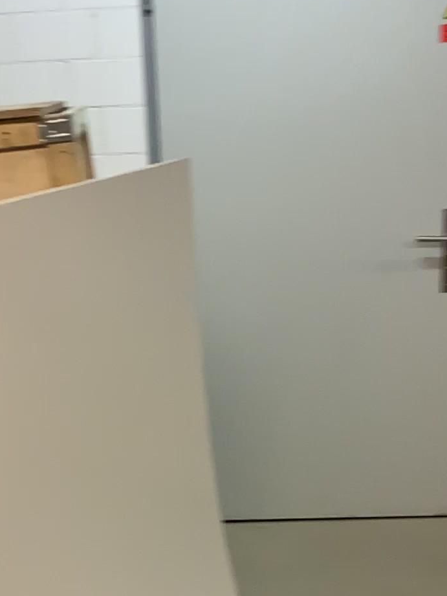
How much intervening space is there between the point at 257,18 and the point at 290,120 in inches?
13.1

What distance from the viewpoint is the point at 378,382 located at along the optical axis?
3.62 metres

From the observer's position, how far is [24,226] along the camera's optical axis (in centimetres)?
171

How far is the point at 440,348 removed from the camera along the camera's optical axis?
3593mm

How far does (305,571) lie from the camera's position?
3.31 metres

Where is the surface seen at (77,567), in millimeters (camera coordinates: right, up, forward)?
(-267, -490, 1834)

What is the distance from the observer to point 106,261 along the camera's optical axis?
1987 millimetres

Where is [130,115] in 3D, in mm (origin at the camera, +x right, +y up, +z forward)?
(-307, 596, 3457)

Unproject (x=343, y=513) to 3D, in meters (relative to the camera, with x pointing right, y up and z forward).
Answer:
(0.44, -0.78, 3.70)

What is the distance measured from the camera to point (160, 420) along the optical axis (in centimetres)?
224

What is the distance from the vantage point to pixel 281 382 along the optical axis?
3629mm

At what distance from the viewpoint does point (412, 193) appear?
11.5 feet

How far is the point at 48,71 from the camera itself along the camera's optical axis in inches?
135
